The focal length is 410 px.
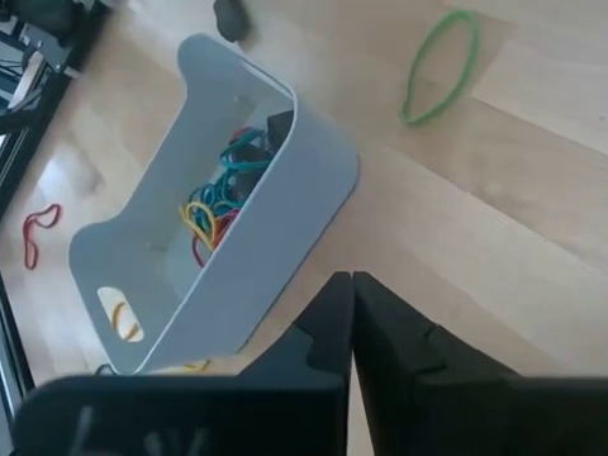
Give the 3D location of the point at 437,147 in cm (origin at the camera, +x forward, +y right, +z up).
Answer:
(24.1, 7.9, 4.8)

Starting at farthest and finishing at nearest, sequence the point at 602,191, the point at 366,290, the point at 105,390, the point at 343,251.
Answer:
1. the point at 343,251
2. the point at 602,191
3. the point at 366,290
4. the point at 105,390

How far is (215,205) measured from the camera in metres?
0.306

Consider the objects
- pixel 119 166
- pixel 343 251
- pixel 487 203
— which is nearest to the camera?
pixel 487 203

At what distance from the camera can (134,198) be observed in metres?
0.321

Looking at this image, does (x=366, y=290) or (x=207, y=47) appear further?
(x=207, y=47)

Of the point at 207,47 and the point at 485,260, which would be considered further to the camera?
the point at 207,47

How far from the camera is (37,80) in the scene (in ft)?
1.970

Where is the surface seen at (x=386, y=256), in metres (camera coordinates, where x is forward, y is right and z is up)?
(0.246, 0.050, -0.017)

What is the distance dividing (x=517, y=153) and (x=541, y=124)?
1.9 cm

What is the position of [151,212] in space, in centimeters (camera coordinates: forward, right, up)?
(33.7, -12.4, 1.3)

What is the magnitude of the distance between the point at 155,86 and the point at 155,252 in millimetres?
198

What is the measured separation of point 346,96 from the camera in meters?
0.289

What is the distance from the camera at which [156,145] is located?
1.381 feet

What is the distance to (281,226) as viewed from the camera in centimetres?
23.8

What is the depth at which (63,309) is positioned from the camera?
0.462 meters

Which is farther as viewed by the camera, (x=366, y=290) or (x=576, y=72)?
(x=576, y=72)

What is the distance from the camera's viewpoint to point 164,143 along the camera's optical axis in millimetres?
310

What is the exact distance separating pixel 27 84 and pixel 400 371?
2.490 ft

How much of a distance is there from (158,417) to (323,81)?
0.298m

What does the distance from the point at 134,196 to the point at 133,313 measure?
8.9 centimetres

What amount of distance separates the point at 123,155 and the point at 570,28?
0.417 m

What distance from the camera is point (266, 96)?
32.4cm
